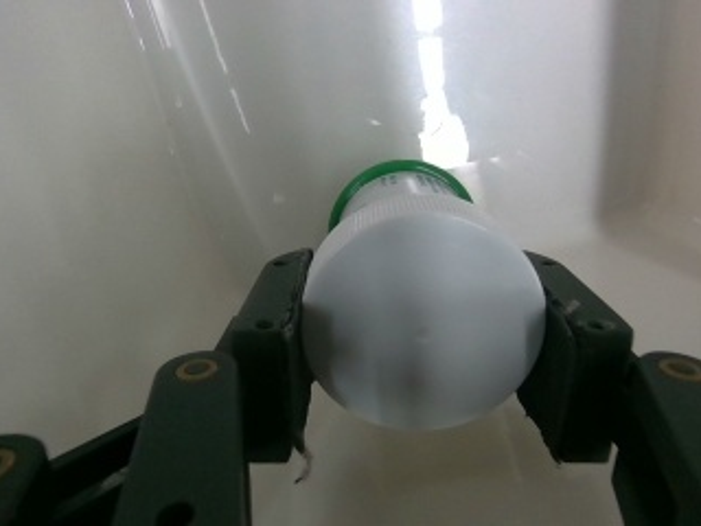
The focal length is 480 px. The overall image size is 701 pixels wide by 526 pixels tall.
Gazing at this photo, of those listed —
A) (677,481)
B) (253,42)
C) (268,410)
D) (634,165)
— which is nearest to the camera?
(677,481)

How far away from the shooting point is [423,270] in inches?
3.11

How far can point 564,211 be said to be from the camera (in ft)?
0.53

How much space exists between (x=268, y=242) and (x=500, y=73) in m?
0.09

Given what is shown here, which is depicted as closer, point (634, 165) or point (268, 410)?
point (268, 410)

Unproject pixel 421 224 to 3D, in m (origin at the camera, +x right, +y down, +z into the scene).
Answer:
(0.012, -0.006, 0.077)

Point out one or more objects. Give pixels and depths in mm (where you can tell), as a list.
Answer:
- white bottle (423, 318): 81 mm
- white plastic bin (38, 220)

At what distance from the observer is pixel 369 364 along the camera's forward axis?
0.275 feet

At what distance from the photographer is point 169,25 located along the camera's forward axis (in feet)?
0.43

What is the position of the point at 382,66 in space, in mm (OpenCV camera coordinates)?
(9, -58, 139)

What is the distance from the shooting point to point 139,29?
0.433 ft

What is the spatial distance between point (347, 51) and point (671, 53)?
10.0cm

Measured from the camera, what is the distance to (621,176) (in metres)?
0.16

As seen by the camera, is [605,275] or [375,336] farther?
[605,275]

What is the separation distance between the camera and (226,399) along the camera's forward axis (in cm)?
6.5

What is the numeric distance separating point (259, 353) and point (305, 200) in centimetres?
8.6

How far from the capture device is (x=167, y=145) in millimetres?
144
